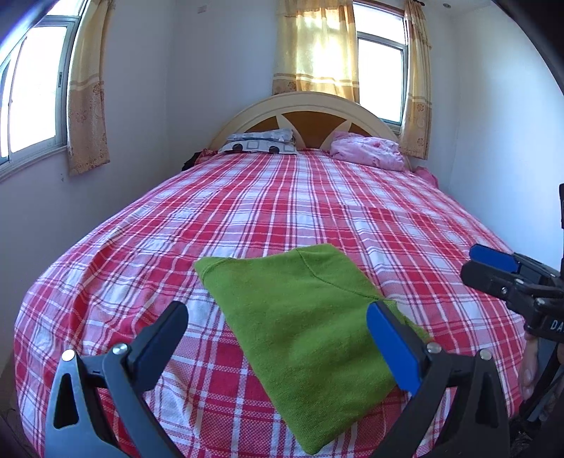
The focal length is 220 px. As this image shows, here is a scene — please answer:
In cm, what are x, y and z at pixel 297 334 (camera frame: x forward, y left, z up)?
(20.8, -2.3, -9.7)

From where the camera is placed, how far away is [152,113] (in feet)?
4.726

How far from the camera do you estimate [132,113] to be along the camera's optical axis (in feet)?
3.859

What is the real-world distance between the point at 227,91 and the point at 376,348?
2089 millimetres

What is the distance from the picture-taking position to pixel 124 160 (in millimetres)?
1225

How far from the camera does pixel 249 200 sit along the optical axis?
0.636 m

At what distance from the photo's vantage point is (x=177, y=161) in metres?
1.912

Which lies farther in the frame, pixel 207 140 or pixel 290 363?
pixel 207 140

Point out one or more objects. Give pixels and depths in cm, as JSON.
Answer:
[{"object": "green sweater", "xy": [300, 317], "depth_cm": 22.5}, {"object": "bed", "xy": [282, 218], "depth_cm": 53.7}, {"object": "arched cream headboard", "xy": [310, 106], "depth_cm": 154.5}]

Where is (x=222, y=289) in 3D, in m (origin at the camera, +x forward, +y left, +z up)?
(0.264, 0.067, -0.062)

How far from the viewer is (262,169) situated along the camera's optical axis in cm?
100.2

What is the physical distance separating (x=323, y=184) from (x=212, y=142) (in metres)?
1.404

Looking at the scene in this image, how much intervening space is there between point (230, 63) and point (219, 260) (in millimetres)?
2004

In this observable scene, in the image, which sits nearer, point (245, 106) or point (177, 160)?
point (245, 106)

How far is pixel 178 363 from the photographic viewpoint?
0.206 metres

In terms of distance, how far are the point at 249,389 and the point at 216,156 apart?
5.010ft

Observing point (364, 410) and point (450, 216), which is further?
point (450, 216)

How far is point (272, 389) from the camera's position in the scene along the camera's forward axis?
0.520 feet
